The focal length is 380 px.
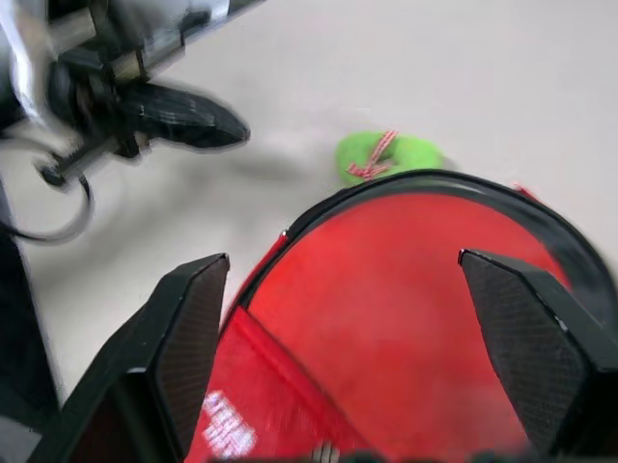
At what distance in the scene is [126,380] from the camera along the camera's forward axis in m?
0.059

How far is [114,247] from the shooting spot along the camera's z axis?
0.997 ft

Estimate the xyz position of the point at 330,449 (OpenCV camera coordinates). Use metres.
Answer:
(0.011, 0.093, 0.161)

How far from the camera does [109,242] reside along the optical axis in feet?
1.009

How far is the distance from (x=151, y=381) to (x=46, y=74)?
201 mm

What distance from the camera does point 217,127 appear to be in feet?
0.635

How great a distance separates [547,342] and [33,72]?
237 millimetres

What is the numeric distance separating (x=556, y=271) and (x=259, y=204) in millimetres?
197

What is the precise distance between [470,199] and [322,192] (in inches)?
4.09

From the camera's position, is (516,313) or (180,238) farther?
(180,238)

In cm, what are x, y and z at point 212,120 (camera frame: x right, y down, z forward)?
(-4.7, -5.7, 19.5)

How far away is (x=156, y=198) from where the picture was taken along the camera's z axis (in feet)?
1.073

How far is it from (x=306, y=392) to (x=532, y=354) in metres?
0.125

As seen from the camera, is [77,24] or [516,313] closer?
[516,313]

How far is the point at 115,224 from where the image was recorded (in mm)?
319

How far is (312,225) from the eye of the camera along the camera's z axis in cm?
24.2

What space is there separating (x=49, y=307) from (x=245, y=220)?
160 millimetres

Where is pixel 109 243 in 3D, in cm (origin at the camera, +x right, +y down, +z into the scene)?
(-15.8, 1.0, 30.8)

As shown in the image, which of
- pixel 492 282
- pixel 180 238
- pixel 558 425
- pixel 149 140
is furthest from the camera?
pixel 180 238

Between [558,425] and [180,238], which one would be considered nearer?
[558,425]

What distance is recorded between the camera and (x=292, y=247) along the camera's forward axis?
23.2cm

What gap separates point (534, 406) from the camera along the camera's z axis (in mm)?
71

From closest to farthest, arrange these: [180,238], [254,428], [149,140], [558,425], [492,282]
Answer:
[558,425], [492,282], [254,428], [149,140], [180,238]
